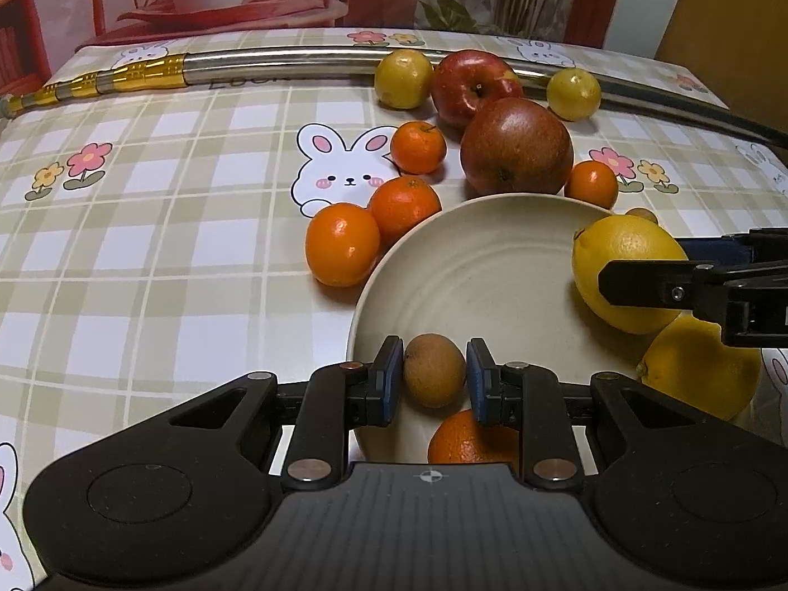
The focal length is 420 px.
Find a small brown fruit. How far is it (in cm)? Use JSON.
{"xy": [432, 360], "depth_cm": 13.7}
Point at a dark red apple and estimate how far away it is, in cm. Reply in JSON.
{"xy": [516, 146], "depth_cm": 21.1}
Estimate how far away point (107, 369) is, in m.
0.145
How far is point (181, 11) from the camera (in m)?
0.494
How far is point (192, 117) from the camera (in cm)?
27.3
